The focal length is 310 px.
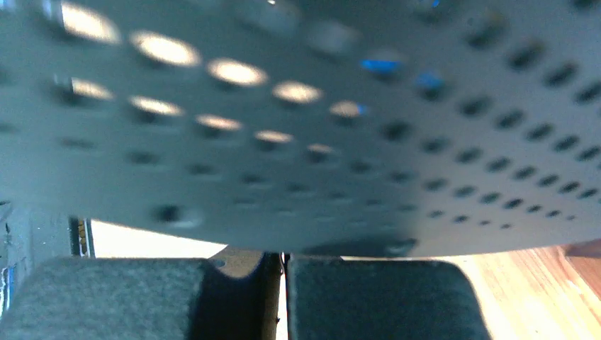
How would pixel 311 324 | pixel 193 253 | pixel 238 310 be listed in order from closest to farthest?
pixel 311 324, pixel 238 310, pixel 193 253

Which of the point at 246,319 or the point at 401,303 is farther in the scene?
the point at 246,319

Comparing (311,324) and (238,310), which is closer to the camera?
(311,324)

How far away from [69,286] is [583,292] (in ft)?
0.957

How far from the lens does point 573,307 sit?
0.679ft

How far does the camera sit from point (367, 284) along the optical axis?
0.105 ft

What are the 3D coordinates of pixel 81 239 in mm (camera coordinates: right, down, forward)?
(-205, 67, 287)

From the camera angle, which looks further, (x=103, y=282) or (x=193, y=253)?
(x=193, y=253)

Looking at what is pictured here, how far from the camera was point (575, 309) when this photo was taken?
206 millimetres

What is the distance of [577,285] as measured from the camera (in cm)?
21.0

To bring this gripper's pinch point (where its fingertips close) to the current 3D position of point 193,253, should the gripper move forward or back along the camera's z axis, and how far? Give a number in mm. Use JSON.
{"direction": "forward", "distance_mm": 114}

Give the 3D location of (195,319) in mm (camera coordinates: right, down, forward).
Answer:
(-11, 16, 32)

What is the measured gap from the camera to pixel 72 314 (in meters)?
0.030

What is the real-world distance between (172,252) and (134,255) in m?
0.037

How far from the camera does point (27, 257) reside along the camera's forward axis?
28.6 centimetres

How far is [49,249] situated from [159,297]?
13.53 inches

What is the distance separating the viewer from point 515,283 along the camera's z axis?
0.216 meters

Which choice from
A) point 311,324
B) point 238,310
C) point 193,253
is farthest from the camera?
point 193,253

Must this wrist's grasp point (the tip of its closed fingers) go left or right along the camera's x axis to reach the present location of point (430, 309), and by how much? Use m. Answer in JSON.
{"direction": "right", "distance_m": 0.019}

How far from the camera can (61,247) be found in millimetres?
285

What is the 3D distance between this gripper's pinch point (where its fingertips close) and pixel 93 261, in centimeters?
11.7

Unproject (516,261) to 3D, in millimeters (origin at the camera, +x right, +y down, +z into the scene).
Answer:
(159, 68, 220)

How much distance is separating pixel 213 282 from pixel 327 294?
0.015 meters

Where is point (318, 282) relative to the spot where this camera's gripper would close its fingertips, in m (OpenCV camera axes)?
(0.008, -0.007, -0.117)

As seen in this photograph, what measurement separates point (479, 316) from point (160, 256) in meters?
0.281

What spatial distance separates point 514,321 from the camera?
0.210 m

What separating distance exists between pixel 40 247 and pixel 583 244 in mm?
452
